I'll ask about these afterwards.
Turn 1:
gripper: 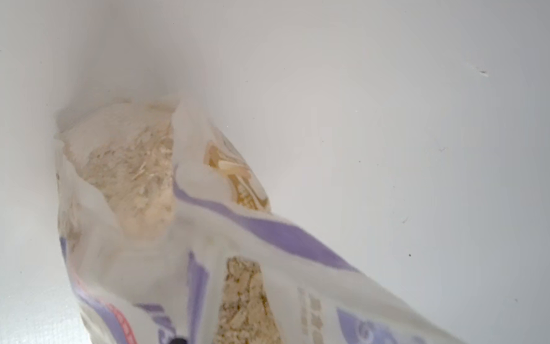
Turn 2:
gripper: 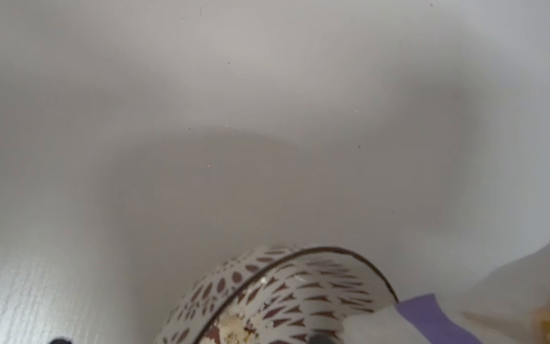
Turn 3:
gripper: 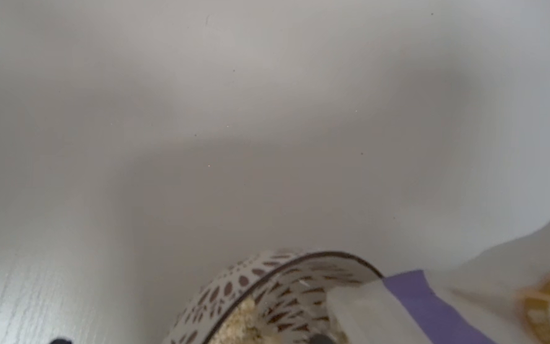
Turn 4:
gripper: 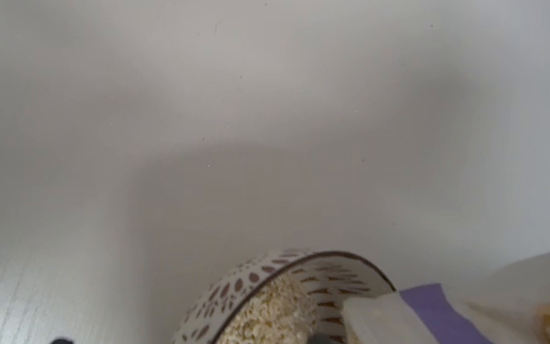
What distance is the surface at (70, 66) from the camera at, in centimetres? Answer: 13.8 centimetres.
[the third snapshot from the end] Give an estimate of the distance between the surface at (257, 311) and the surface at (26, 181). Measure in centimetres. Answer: 9.8 centimetres.
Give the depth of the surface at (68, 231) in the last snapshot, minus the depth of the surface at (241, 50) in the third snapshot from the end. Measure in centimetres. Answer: -2.9 centimetres.
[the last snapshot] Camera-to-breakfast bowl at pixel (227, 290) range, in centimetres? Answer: 14.6 centimetres.
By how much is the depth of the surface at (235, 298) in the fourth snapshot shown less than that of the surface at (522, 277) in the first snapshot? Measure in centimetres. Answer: 34.3 centimetres.
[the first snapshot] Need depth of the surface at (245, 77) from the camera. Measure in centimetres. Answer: 29.0 centimetres.
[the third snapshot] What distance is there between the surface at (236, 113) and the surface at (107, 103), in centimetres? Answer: 5.8 centimetres.
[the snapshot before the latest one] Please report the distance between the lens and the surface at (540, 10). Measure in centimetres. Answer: 34.3 centimetres.
